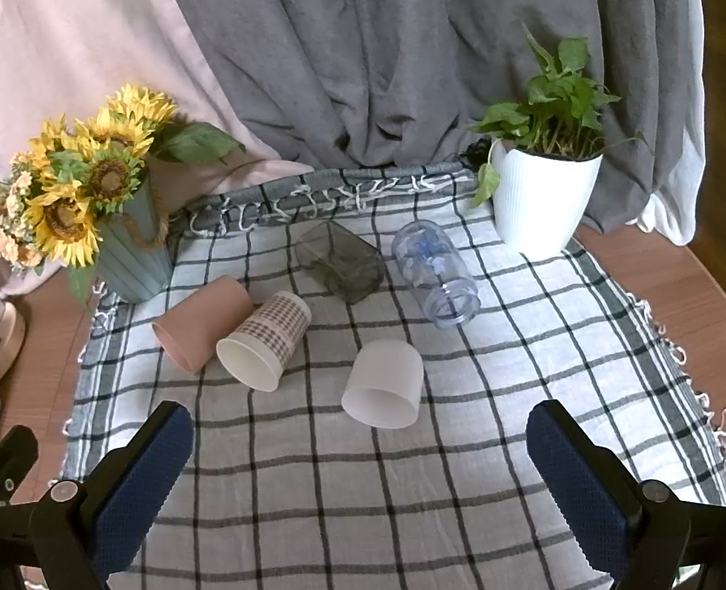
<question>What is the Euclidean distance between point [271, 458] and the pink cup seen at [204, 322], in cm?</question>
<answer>roughly 16.0 centimetres</answer>
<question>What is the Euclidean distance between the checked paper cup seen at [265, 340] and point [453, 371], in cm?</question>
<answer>roughly 19.1 centimetres</answer>
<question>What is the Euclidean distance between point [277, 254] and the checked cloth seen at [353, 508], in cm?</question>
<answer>roughly 35.7 centimetres</answer>
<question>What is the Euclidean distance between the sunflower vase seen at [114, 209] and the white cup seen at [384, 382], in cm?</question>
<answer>roughly 30.6 centimetres</answer>
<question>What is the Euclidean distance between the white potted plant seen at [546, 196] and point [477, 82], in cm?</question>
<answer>roughly 23.1 centimetres</answer>
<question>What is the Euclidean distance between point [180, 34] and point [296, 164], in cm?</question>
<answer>roughly 27.9 centimetres</answer>
